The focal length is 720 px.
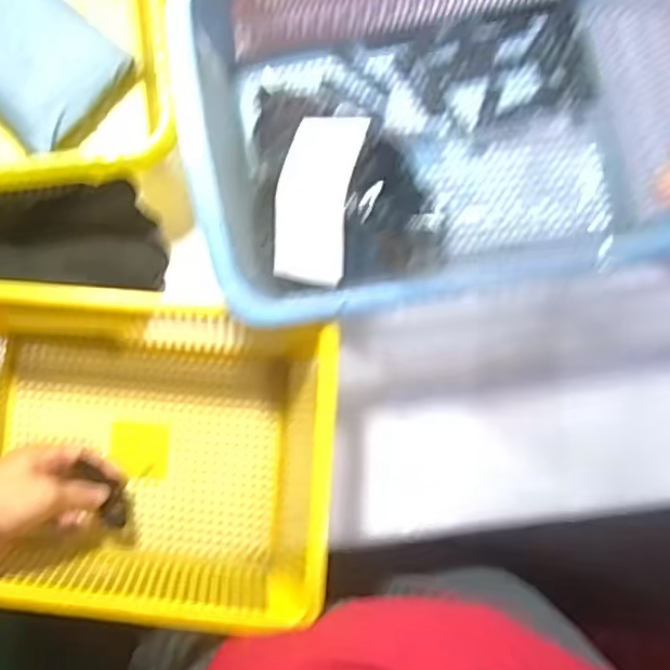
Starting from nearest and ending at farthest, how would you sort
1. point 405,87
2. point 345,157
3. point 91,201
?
point 345,157
point 91,201
point 405,87

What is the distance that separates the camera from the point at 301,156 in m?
0.507

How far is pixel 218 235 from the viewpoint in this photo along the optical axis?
0.456 meters

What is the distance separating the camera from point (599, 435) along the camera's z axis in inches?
23.13

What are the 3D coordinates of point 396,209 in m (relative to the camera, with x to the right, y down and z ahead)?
(0.040, -0.094, 0.570)

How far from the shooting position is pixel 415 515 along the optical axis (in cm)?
55.8

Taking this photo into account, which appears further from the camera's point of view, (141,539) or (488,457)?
(488,457)

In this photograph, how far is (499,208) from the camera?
599 mm

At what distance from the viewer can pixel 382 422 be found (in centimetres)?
56.1

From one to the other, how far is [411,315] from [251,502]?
0.185m

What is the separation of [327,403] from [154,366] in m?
0.153

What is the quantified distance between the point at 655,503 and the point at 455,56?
1.204 ft

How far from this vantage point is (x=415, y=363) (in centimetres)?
56.9

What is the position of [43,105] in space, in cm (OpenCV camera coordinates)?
(-22.5, -17.8, 52.3)

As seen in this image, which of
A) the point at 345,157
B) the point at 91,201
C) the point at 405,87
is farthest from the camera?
the point at 405,87

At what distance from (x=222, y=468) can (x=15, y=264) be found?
22.2 cm

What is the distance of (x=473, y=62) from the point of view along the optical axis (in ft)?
2.000

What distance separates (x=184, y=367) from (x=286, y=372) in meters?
0.079

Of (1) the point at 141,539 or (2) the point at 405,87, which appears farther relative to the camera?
(2) the point at 405,87

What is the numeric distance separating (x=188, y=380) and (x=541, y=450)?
0.269m

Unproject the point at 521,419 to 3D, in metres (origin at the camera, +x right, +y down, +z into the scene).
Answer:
(0.131, 0.064, 0.585)

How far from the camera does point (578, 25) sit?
2.055 feet

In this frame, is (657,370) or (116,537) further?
(657,370)
